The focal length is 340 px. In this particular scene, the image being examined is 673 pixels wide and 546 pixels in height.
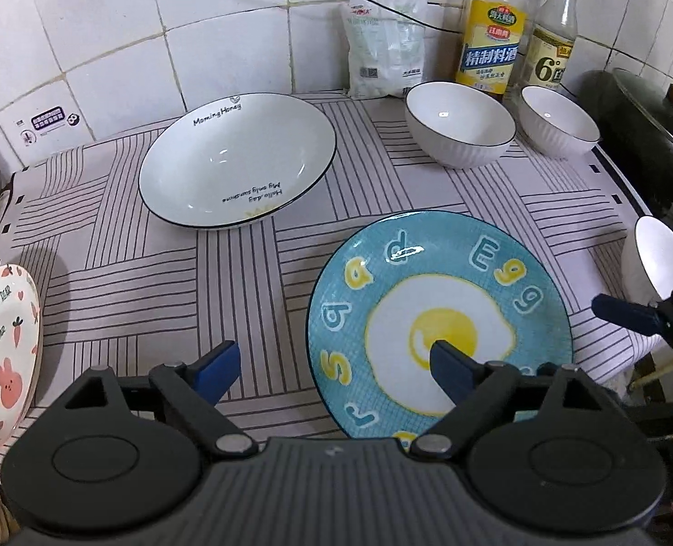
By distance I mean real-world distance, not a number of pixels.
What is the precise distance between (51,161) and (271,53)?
0.350m

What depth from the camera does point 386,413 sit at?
21.2 centimetres

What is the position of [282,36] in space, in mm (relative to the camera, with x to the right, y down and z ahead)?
(-68, -304, 358)

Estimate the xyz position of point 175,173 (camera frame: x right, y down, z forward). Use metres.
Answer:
(-0.162, -0.100, 0.307)

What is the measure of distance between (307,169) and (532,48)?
1.204 feet

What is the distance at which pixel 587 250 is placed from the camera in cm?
28.1

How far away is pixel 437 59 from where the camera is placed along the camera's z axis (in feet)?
1.356

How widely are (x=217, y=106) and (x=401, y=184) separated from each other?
0.221m

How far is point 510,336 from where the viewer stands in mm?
236

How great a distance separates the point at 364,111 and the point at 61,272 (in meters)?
0.387

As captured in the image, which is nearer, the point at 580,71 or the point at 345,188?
the point at 345,188

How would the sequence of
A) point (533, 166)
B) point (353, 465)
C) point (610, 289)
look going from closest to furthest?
point (353, 465), point (610, 289), point (533, 166)

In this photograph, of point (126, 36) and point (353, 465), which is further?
point (126, 36)

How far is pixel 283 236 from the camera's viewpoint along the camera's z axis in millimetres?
284

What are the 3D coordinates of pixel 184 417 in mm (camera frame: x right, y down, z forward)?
(-35, 33, 68)

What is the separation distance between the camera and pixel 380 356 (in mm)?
235

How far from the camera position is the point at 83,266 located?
26.5cm

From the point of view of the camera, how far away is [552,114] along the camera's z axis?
37.1cm

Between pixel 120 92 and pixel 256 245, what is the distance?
0.328 metres

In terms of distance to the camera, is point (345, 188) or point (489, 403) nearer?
point (489, 403)

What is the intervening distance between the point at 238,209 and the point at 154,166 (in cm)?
11.6

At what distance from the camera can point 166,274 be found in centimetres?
26.3

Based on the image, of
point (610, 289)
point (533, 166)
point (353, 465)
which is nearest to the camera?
point (353, 465)
